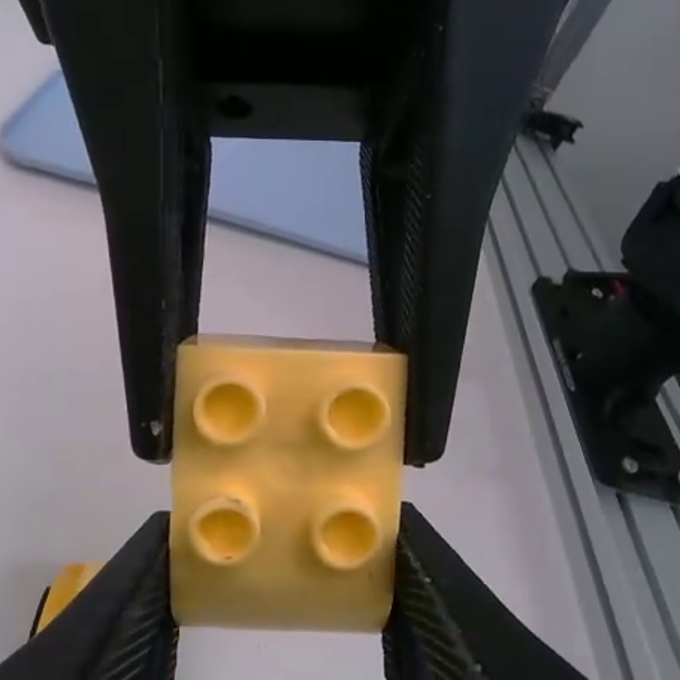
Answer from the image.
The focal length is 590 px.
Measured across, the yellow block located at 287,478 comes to 3.1 cm.
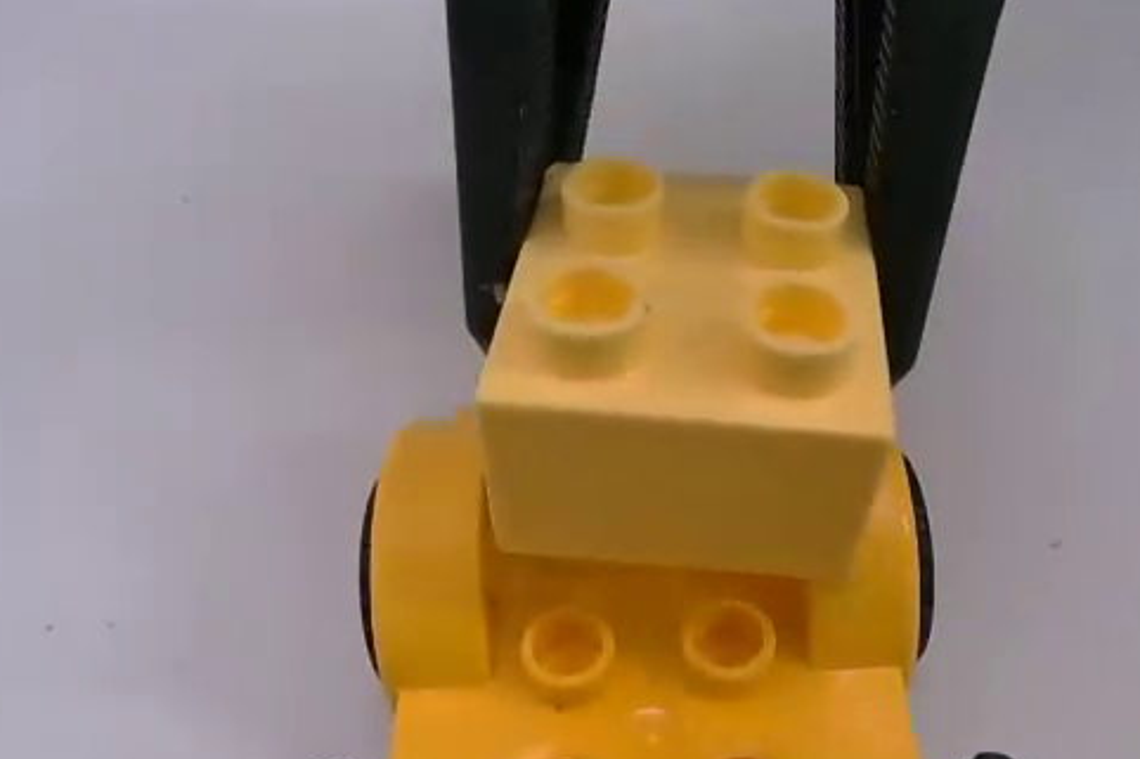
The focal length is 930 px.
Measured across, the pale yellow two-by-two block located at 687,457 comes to 3.2 cm.
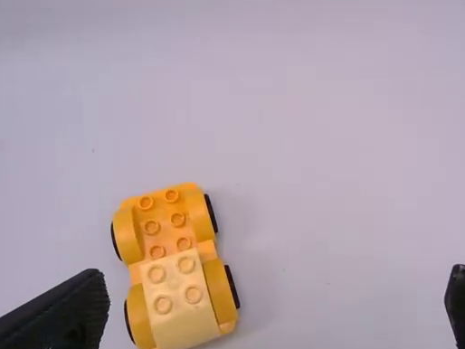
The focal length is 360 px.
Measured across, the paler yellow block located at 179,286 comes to 5.0 cm.
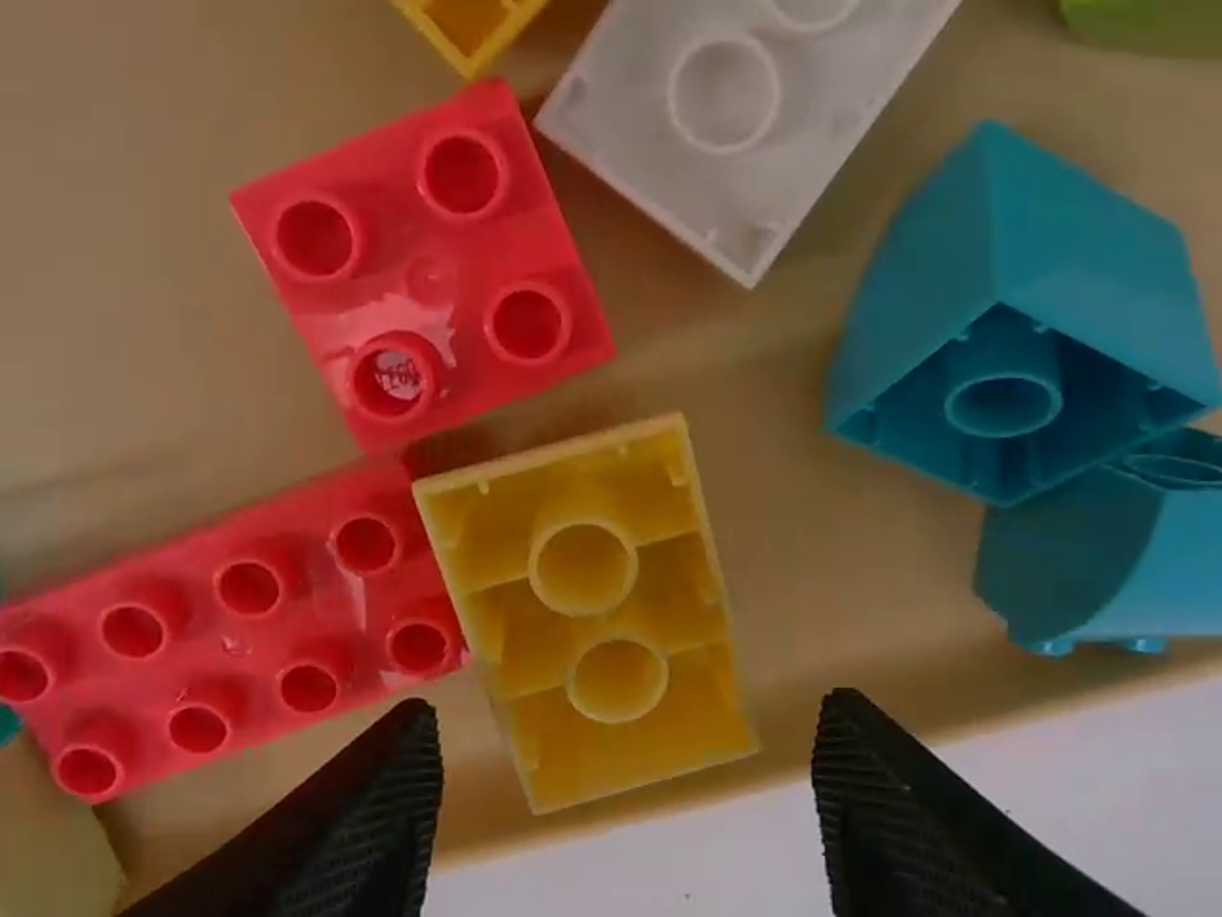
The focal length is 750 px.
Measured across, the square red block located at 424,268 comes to 3.2 cm.
